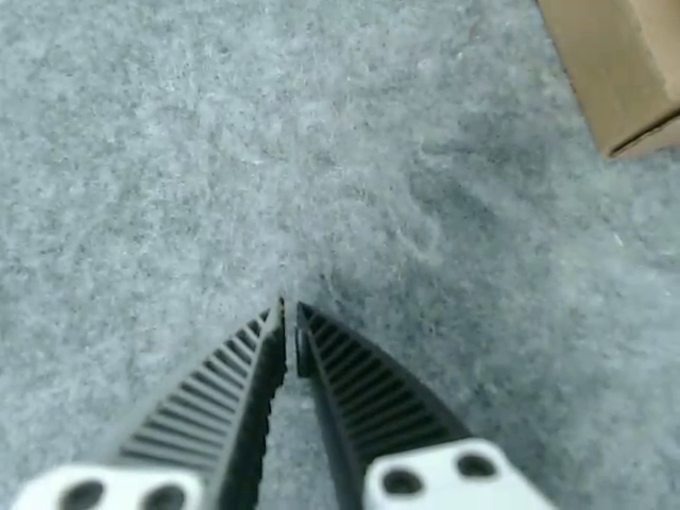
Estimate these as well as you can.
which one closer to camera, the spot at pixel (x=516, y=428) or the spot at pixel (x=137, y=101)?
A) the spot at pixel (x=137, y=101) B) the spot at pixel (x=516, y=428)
B)
